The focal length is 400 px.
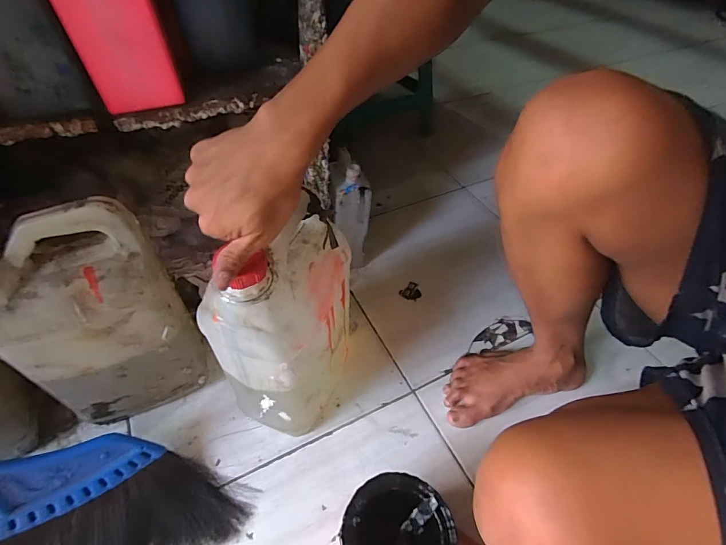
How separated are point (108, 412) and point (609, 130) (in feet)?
2.15

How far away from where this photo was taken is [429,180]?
1015 mm

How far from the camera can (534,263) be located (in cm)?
38.4

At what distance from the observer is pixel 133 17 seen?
1.373ft

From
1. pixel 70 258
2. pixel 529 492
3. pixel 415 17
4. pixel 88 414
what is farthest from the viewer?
pixel 88 414

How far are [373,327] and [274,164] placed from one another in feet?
1.47

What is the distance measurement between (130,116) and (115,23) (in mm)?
109

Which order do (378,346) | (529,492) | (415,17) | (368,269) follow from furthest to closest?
(368,269), (378,346), (415,17), (529,492)

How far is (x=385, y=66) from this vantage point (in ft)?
1.07

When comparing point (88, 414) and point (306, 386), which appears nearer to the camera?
point (306, 386)

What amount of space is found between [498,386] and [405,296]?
24.2cm

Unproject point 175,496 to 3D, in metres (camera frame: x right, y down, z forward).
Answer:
(-0.243, 0.290, 0.518)

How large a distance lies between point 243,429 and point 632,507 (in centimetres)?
48.9

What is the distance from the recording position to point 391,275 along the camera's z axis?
78.7 cm

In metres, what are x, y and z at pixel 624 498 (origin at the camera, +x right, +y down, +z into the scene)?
(0.162, 0.140, 0.248)

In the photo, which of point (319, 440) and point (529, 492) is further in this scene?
point (319, 440)

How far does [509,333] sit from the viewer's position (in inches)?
27.88

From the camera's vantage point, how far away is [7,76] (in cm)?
41.6

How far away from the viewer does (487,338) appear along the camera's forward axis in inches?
27.87

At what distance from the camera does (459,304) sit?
0.76 m

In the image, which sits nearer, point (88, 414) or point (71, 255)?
point (71, 255)

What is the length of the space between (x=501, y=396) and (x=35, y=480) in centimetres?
59.4

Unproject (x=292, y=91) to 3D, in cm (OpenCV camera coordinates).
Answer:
(-5.4, -13.9, 30.7)
